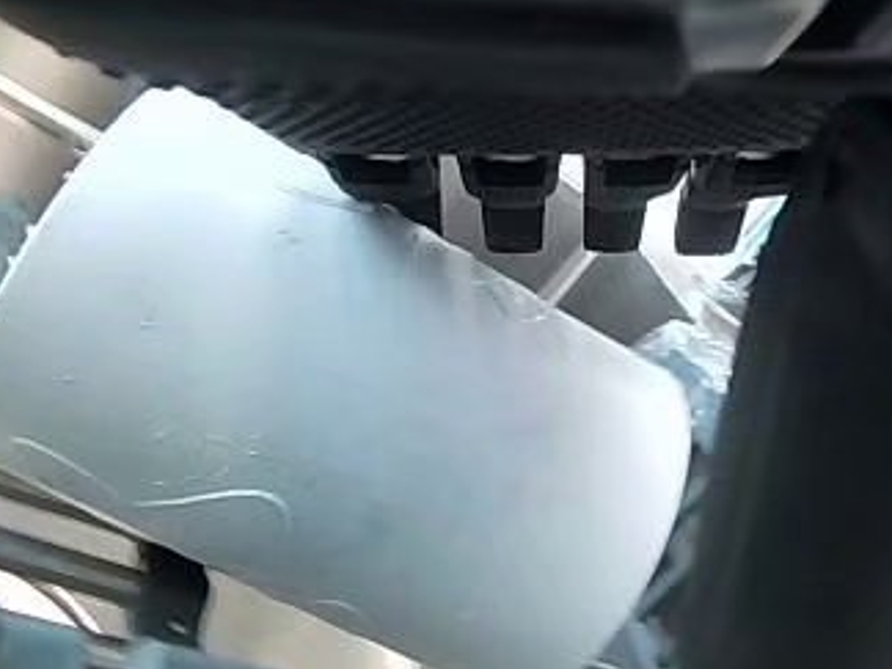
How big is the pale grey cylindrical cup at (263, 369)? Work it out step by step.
Physical span ≈ 9.9 cm
Endpoints: (26, 245), (650, 573)
Apparent span = √((650 - 26)² + (573 - 245)²) = 705 px
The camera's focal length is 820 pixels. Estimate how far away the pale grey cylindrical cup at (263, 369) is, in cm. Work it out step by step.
Depth = focal length × physical span / apparent span = 820 × 9.9 / 705 = 11.5 cm
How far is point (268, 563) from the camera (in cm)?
11.4
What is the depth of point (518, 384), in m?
0.12
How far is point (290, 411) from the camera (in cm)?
11.2
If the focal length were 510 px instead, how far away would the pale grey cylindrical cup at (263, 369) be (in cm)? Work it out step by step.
Depth = focal length × physical span / apparent span = 510 × 9.9 / 705 = 7.2 cm
